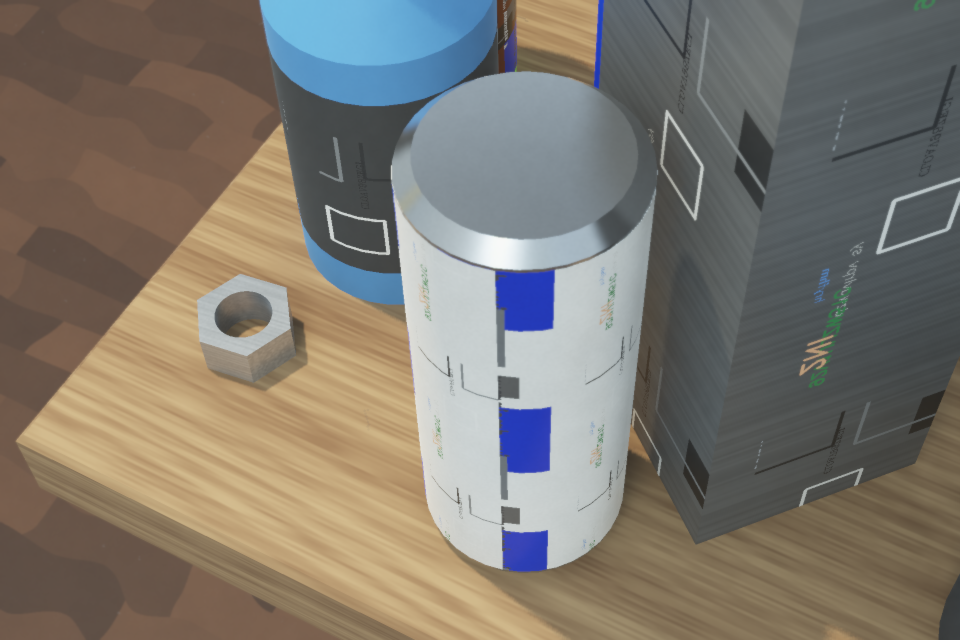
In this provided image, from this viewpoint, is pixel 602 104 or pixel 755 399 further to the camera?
pixel 755 399

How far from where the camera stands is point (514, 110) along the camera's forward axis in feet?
0.978

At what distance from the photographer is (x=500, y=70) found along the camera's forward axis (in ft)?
1.507

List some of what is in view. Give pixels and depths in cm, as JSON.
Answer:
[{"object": "nut", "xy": [239, 308], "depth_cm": 43.1}]

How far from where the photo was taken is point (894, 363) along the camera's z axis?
34.9 centimetres

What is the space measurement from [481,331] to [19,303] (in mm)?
1132

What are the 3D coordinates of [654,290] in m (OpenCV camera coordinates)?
(0.042, -0.007, 0.355)

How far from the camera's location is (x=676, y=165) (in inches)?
12.38

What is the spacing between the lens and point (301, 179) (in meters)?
0.413

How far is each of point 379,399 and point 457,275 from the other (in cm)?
13.8

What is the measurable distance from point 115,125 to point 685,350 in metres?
1.223

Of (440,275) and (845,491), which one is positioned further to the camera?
(845,491)

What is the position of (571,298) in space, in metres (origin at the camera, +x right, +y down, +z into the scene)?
(0.018, -0.004, 0.289)

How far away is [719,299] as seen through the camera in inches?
12.40

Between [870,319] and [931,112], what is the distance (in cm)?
6.6

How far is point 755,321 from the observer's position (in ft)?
1.018

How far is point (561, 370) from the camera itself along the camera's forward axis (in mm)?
308

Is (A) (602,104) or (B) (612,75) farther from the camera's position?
(B) (612,75)
